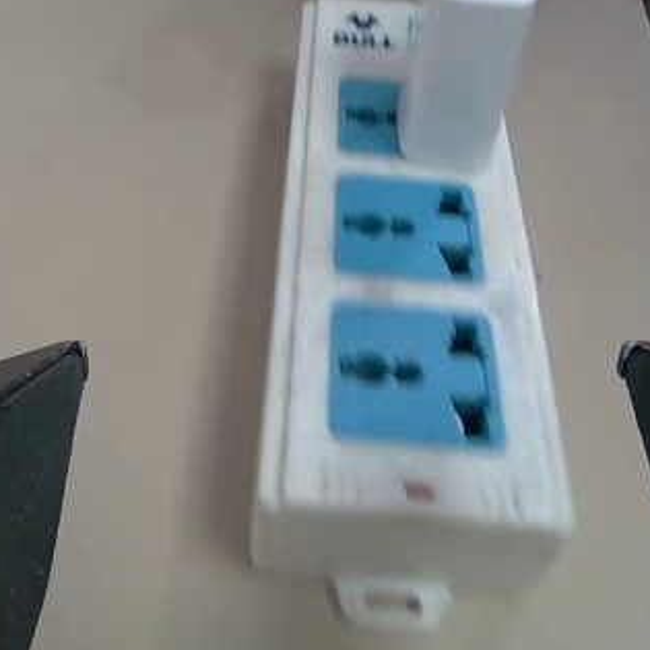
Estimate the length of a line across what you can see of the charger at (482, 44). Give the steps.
Physical span ≈ 2.2 cm
Endpoints: (416, 34), (520, 50)
Span in pixels = √((520 - 416)² + (50 - 34)²) = 105 px
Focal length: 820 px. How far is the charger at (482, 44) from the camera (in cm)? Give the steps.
Distance = focal length × physical span / span in pixels = 820 × 2.2 / 105 = 17.2 cm
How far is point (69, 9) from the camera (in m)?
0.287
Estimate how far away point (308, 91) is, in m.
0.210
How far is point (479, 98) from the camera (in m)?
0.176
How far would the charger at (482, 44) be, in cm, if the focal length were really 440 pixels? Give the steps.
Distance = focal length × physical span / span in pixels = 440 × 2.2 / 105 = 9.2 cm
